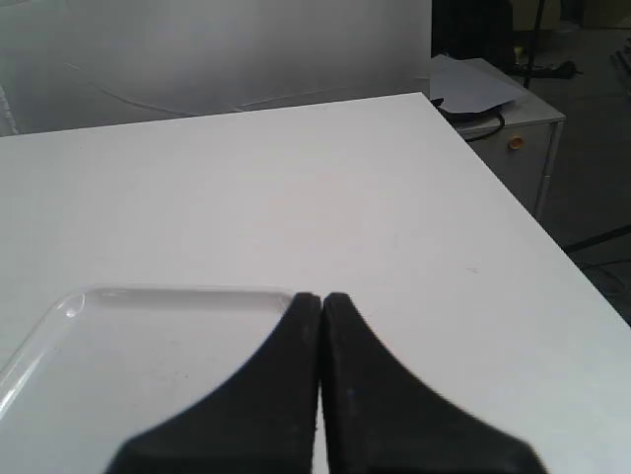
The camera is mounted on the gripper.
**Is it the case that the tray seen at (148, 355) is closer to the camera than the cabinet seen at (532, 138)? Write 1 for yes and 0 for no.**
1

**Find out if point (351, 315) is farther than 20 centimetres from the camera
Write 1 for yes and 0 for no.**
0

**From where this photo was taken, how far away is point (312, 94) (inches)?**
Approximately 30.6 inches.

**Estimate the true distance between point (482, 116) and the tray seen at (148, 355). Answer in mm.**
I'd say 815 millimetres.

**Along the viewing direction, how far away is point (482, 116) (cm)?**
It's about 95.5 centimetres away.

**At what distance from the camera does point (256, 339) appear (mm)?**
It's 345 millimetres away.

